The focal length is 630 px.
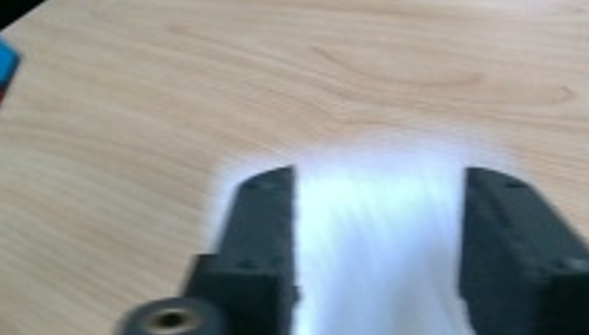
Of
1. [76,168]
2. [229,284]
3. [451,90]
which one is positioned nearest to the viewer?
[229,284]

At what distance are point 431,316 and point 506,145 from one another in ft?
0.280

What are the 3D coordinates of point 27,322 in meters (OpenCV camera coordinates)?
(-0.105, 0.061, 0.252)

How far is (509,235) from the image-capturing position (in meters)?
0.083

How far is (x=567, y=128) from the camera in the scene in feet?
0.798

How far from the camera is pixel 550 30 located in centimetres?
29.2

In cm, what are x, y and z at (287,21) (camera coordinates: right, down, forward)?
(-0.4, -8.6, 37.3)

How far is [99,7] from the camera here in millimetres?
472

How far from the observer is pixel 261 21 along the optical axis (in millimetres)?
381

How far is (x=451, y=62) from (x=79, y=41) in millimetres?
264

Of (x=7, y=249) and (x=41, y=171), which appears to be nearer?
(x=7, y=249)

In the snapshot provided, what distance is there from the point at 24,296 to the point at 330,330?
0.137 m

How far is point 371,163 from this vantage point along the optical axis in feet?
0.859

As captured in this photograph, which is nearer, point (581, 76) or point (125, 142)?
point (581, 76)

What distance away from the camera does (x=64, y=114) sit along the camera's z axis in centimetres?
36.8

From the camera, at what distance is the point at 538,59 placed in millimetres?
279

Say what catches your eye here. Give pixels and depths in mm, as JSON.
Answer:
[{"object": "white tissue", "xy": [382, 324], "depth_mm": 200}]

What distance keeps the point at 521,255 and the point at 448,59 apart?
235 millimetres
